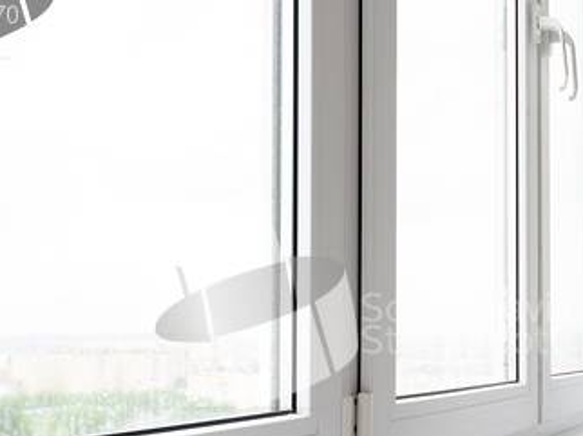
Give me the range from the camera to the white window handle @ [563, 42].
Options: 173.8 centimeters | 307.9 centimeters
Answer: 173.8 centimeters
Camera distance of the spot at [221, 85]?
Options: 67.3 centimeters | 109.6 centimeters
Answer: 109.6 centimeters
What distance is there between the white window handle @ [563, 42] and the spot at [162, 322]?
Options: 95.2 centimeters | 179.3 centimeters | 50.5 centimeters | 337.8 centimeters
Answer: 95.2 centimeters
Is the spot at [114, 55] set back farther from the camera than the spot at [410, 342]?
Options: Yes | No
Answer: No
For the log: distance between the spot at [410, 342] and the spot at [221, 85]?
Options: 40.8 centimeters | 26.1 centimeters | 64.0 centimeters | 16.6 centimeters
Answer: 40.8 centimeters
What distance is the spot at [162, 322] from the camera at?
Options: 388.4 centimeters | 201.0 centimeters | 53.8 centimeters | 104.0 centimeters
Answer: 104.0 centimeters
